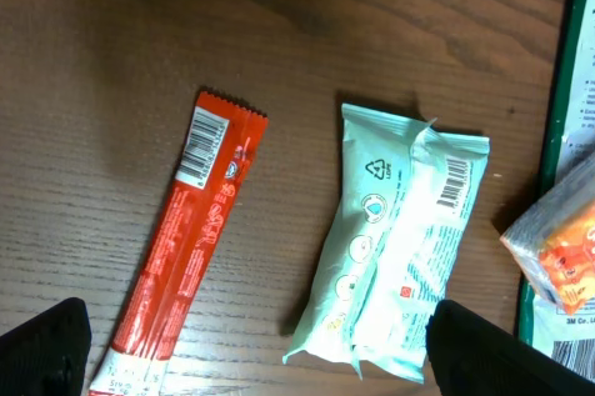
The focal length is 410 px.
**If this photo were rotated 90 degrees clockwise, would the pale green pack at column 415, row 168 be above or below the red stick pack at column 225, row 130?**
Below

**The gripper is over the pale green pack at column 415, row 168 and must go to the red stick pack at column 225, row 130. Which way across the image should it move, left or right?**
Left

